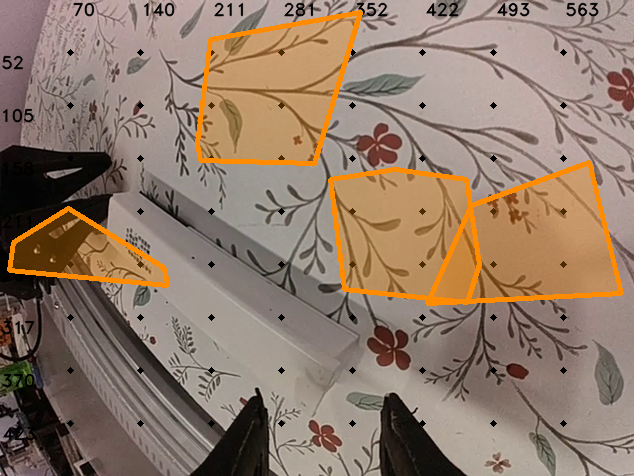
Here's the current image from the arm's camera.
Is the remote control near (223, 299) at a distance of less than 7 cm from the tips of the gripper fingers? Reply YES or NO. YES.
